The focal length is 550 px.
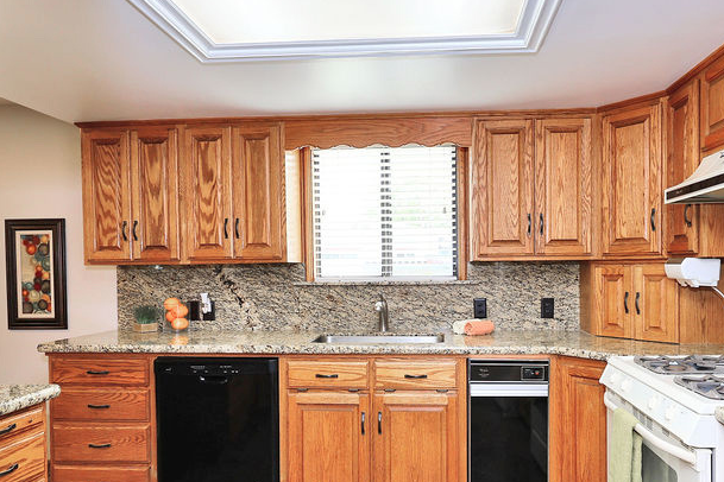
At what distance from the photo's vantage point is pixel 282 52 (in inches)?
94.5

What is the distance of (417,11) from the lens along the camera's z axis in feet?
7.03

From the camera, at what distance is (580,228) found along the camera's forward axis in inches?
116

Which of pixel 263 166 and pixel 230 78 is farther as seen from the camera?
pixel 263 166

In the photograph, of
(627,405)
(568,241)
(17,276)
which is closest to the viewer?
(627,405)

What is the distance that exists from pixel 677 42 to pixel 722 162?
0.51 m

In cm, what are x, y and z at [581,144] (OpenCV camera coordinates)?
(121, -52, 297)

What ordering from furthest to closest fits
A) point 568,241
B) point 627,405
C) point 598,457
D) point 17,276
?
point 17,276
point 568,241
point 598,457
point 627,405

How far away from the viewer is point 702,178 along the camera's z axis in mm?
2081

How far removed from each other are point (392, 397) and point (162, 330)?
5.42 feet

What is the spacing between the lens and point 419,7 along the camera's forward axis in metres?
2.12

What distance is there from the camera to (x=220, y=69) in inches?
102

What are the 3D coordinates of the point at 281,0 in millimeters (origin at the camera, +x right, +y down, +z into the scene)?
(-280, -860, 2123)

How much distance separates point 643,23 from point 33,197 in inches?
142

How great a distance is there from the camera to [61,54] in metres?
2.45

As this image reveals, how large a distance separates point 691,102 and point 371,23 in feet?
4.87

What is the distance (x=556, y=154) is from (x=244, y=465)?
7.68 feet

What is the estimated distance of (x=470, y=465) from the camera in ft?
8.66

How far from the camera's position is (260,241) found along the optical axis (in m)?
3.26

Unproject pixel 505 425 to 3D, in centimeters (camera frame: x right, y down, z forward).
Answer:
(72, 92, 262)

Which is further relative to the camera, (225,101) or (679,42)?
(225,101)

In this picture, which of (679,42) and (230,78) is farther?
(230,78)

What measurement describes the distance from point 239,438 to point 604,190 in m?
2.31
